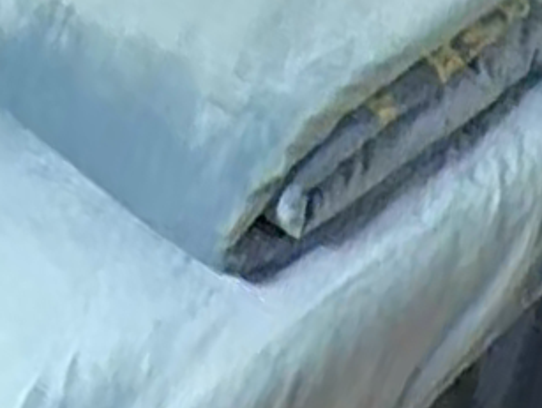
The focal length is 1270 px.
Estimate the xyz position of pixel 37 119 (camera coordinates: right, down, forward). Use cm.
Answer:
(-22.0, -8.0, 121.2)

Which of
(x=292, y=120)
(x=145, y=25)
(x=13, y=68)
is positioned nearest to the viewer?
(x=292, y=120)

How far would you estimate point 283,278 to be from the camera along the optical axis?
1049mm

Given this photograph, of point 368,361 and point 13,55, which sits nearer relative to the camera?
point 368,361

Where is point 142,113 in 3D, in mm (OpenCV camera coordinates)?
(-110, -77, 1096)

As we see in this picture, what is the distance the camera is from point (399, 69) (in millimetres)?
1058

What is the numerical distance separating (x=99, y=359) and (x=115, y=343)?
0.018 m

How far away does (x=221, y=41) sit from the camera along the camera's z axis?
1078 millimetres

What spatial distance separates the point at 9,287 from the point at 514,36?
1.635 ft

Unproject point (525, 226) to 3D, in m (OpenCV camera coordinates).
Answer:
(0.222, 0.020, 1.108)

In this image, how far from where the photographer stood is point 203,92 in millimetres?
1054

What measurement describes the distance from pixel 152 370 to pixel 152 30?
0.300 metres

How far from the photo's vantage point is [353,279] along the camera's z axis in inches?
40.05

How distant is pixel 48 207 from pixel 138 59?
184 mm

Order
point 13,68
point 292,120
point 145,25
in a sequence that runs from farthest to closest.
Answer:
point 13,68, point 145,25, point 292,120

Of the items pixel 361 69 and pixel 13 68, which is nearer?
pixel 361 69

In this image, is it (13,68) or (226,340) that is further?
(13,68)

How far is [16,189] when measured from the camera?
121.8 cm

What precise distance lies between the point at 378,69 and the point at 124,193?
0.798 ft

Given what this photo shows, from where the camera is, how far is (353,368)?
1036 millimetres

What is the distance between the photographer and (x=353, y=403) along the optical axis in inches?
41.17

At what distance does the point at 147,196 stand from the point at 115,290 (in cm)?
8.2

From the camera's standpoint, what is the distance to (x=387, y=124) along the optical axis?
1064mm
